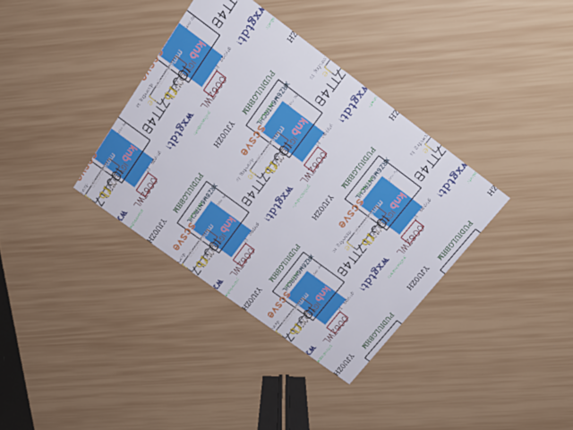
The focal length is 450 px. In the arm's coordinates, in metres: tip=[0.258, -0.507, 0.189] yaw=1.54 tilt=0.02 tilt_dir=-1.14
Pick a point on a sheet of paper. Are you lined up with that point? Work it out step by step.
Sheet of paper: at (286, 184)
Where the gripper would land: (291, 213)
Error right in the image ≈ -0.004 m
Error up in the image ≈ 0.025 m
Image right, in the arm's axes = (cos(yaw), sin(yaw)) = (cos(1.54), sin(1.54)) = (0.031, 1.000)
Image up, in the arm's axes = (-sin(yaw), cos(yaw)) = (-1.000, 0.031)
Move = error right × image right + error up × image up = -0.004 × (0.031, 1.000) + 0.025 × (-1.000, 0.031) = (-0.025, -0.003) m
Target = tip + move = (0.258, -0.507) + (-0.025, -0.003) = (0.233, -0.510) m
Length of the move = √((-0.025)² + (-0.003)²) = 0.025 m
Lined up (within 0.02 m)? 0.025 ≥ 0.02, so no
